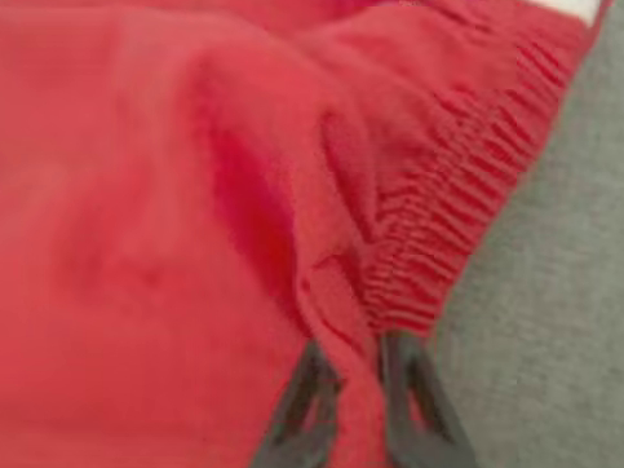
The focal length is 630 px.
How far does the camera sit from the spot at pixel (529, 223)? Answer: It's 12.0 cm away.
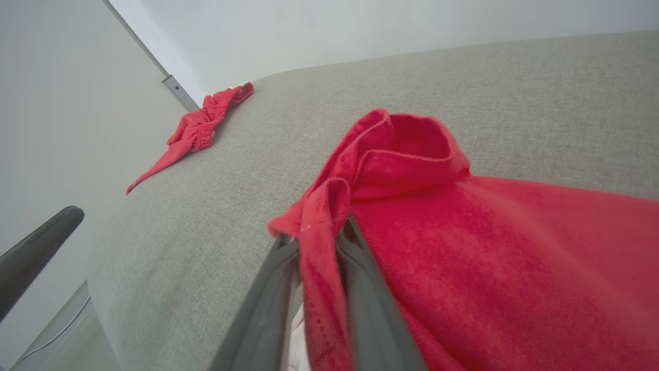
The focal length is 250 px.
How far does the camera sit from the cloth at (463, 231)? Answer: It's 12.2 cm away.
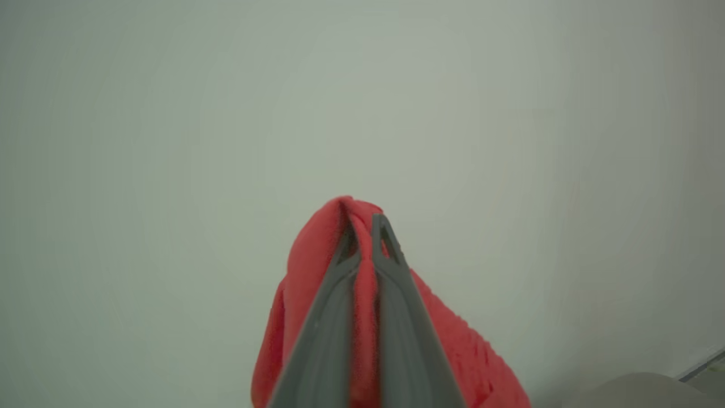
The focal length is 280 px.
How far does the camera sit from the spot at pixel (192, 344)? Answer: It's 37.2 cm away.
